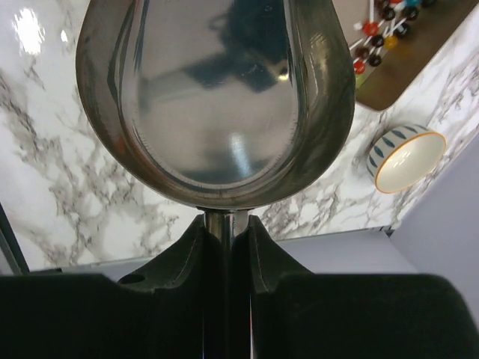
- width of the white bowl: 0.103 m
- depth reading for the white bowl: 0.461 m
